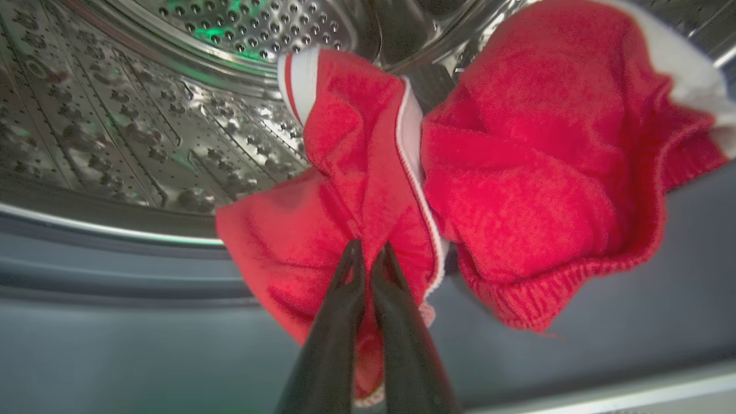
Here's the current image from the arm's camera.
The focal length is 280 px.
### Looking at this photo, what's the depth of pixel (102, 350)? Answer in a sentence.
Pixel (102, 350) is at a depth of 10.2 cm.

### For this photo, is pixel (65, 318) or pixel (84, 245) closer to the camera? Answer in a sentence.
Comparing pixel (65, 318) and pixel (84, 245), the smaller distance from the camera belongs to pixel (65, 318).

### If you measured from the camera, would pixel (194, 390) or pixel (143, 259) be closer? Answer in a sentence.
In this photo, of pixel (194, 390) and pixel (143, 259), the one closer to the camera is pixel (194, 390).

### What's the length of the vector from pixel (194, 390) to pixel (102, 350)? Answer in a sentence.
distance from pixel (194, 390) to pixel (102, 350) is roughly 3.9 cm

### depth of pixel (145, 307)
Answer in a sentence.
The picture puts pixel (145, 307) at a depth of 12.1 cm.

### Looking at this photo, what's the depth of pixel (114, 327)? Answer in a sentence.
From the lens, pixel (114, 327) is about 10.9 cm away.

